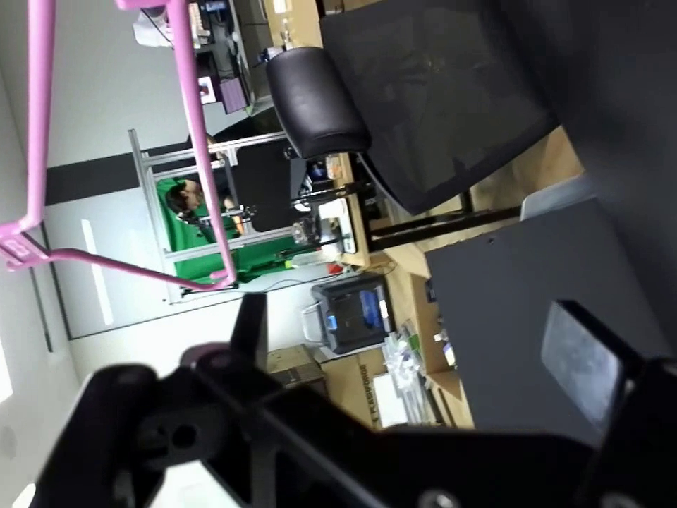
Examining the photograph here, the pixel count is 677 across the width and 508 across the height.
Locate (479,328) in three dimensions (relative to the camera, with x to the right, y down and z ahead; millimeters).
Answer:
(246, 130, 919)

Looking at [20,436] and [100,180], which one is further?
[100,180]

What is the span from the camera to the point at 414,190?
955 millimetres

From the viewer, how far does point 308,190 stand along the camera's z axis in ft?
7.21

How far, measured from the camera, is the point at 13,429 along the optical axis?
3236 millimetres

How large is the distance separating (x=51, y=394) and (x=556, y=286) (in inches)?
159.02

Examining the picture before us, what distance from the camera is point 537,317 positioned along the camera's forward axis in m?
0.89

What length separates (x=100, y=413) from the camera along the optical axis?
94mm

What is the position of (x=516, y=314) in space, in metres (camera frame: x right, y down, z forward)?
(0.304, 0.103, 0.904)

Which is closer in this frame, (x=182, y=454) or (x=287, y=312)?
(x=182, y=454)

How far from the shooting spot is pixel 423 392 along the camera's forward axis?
10.972 feet

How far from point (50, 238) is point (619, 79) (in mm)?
4536

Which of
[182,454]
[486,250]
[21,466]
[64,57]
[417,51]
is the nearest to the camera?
[182,454]

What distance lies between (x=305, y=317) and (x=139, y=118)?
2.23 meters

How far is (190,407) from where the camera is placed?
0.361ft

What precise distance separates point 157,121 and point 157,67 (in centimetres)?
44.4

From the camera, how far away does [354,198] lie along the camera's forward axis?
194.8 centimetres
